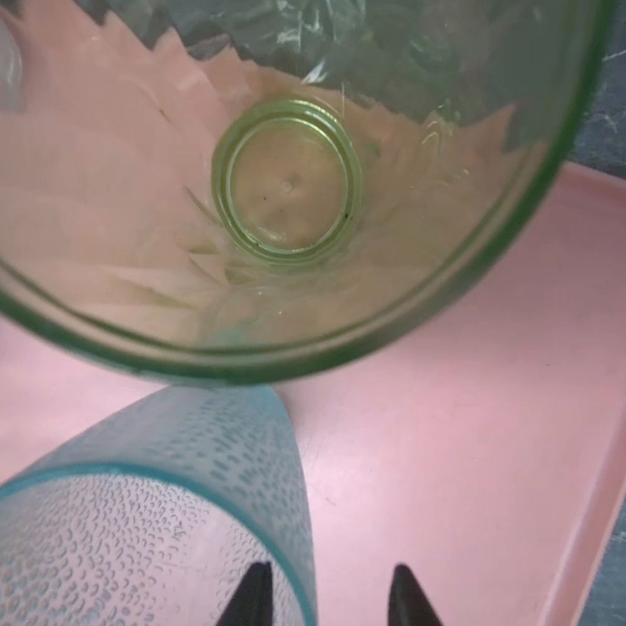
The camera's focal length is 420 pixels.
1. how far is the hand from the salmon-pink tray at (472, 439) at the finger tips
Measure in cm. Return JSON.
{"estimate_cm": 13}
